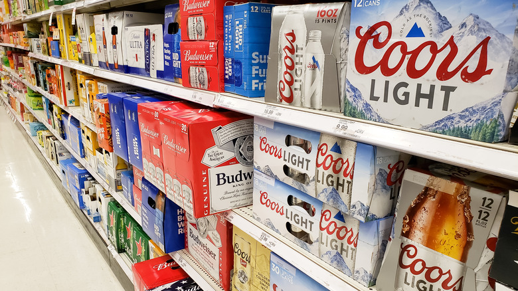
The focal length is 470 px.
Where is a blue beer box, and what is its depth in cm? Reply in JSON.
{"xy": [162, 218], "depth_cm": 142.7}
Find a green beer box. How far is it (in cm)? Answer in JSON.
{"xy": [116, 225], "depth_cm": 196.6}
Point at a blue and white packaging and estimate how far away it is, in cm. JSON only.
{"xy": [172, 44], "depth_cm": 139.5}
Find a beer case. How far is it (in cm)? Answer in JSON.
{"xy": [208, 159], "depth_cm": 115.9}
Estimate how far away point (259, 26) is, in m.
1.080
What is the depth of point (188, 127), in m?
1.117
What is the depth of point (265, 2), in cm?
109.1
